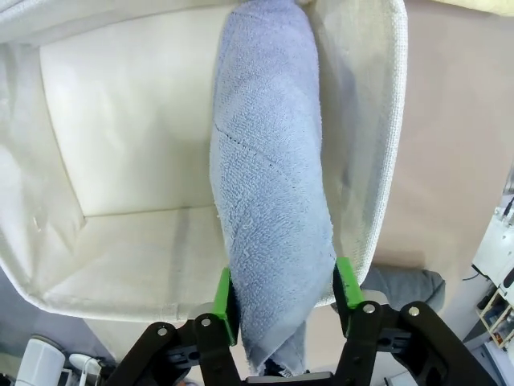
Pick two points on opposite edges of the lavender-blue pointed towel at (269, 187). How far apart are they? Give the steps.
Real size: about 5.3 cm
Endpoints: (213, 192), (322, 183)
Size in pixels = sqrt((322 - 213)^2 + (192 - 183)^2) = 109 px
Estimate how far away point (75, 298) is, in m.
0.20
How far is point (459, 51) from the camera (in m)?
0.24
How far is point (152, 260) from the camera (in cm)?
23.8
